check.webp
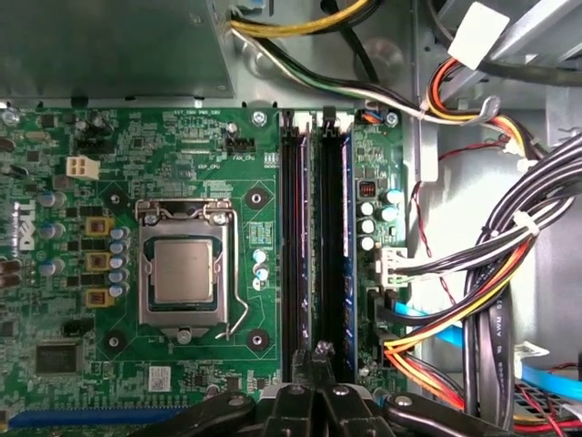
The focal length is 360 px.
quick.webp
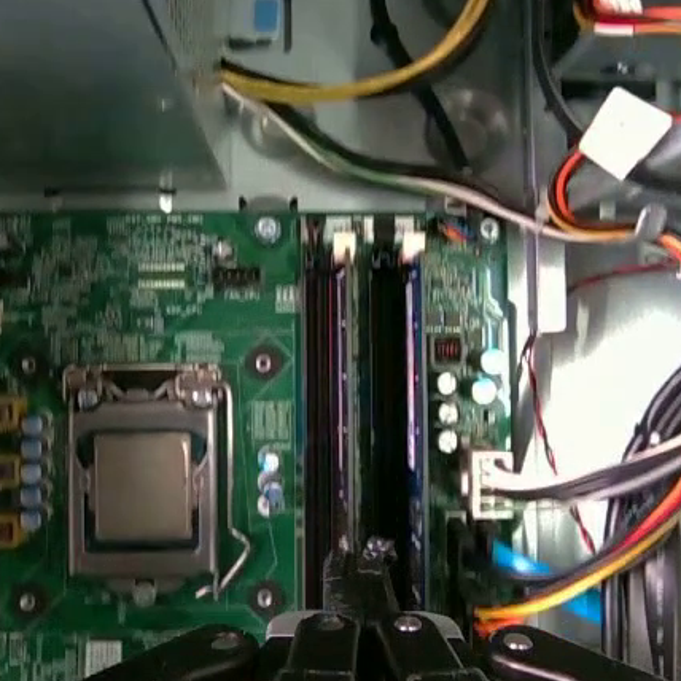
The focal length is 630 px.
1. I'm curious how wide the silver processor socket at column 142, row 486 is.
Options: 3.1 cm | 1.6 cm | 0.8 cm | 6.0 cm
3.1 cm
